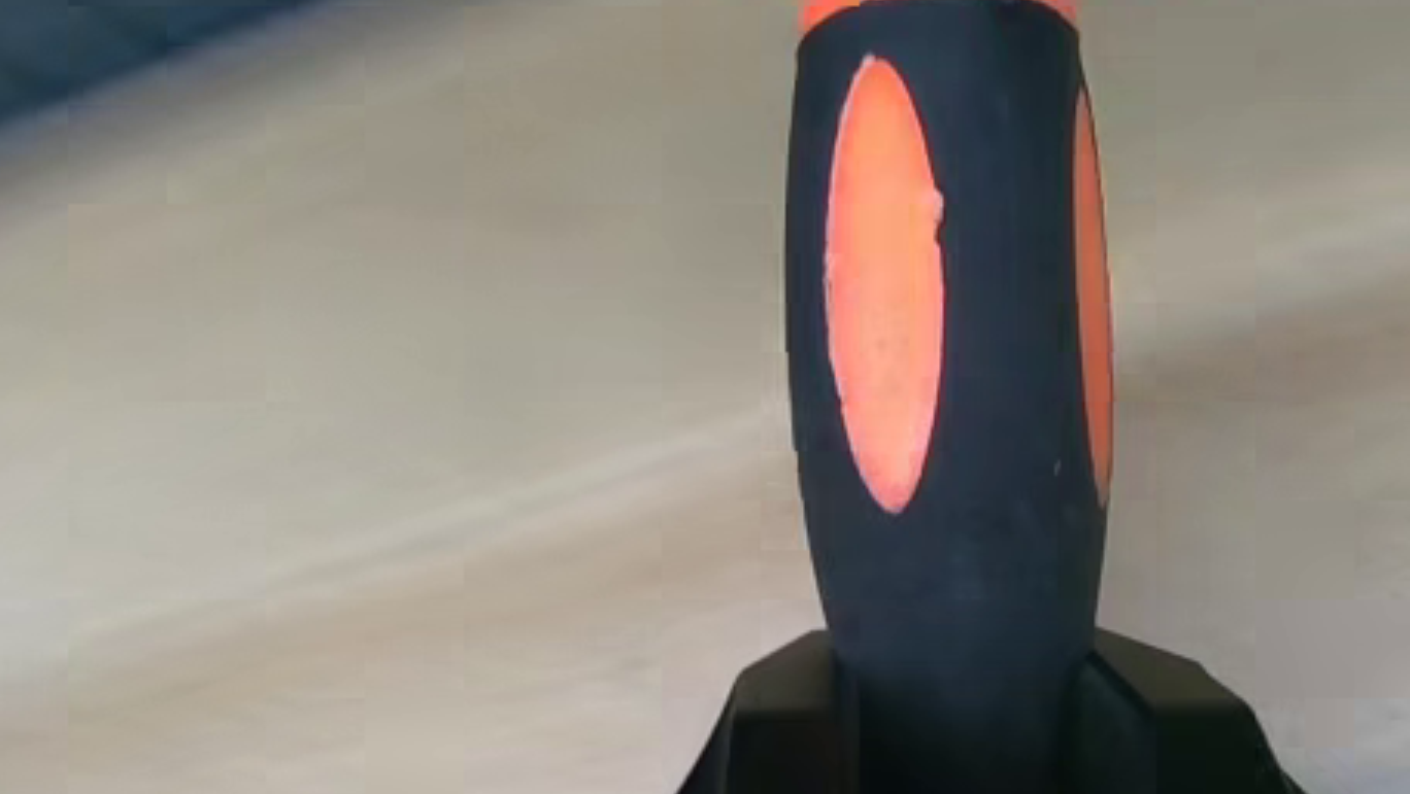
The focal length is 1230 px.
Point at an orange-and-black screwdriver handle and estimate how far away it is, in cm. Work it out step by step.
Position in the image: (944, 257)
Opposite edges: (802, 495), (1108, 478)
Apparent span = √((1108 - 802)² + (495 - 478)²) = 306 px
Physical span ≈ 2.2 cm
Depth = focal length · physical span / apparent span = 1230 · 2.2 / 306 = 8.8 cm
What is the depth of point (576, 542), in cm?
17.6
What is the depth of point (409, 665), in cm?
17.8
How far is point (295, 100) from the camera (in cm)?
21.7
